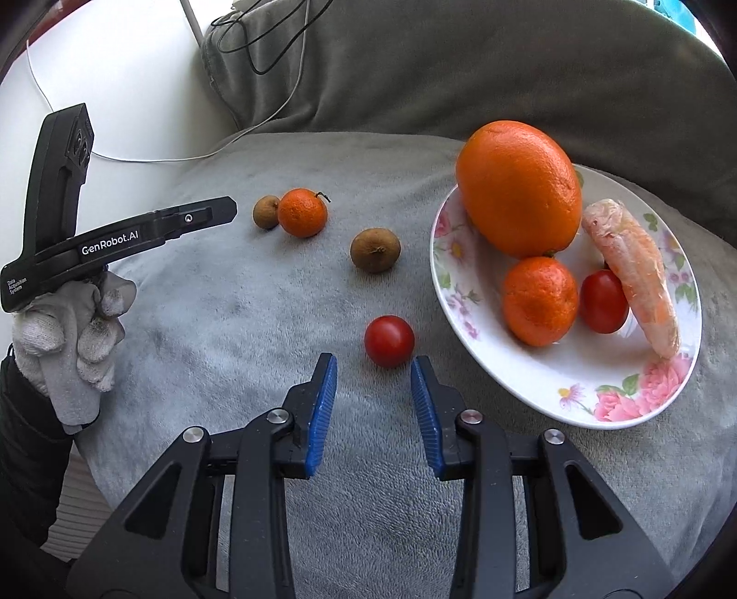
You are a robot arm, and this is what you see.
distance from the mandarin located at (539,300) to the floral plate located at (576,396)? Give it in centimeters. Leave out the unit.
4.5
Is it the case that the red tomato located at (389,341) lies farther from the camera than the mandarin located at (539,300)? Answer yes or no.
yes
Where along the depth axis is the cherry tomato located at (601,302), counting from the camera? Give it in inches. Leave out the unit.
4.1
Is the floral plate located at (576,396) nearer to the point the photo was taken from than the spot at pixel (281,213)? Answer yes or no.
yes
